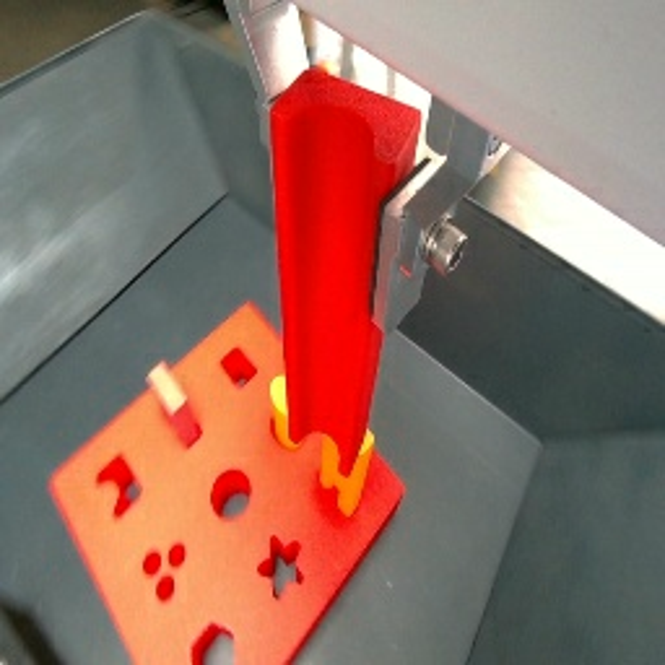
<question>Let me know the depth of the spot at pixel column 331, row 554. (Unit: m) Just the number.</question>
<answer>0.344</answer>
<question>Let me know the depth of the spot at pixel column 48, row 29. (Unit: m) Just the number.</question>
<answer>0.811</answer>
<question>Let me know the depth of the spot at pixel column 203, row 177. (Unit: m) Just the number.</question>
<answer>0.588</answer>
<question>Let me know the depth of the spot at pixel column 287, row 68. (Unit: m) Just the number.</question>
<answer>0.136</answer>
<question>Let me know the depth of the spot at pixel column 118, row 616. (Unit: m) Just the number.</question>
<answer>0.316</answer>
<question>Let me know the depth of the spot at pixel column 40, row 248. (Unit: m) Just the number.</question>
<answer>0.468</answer>
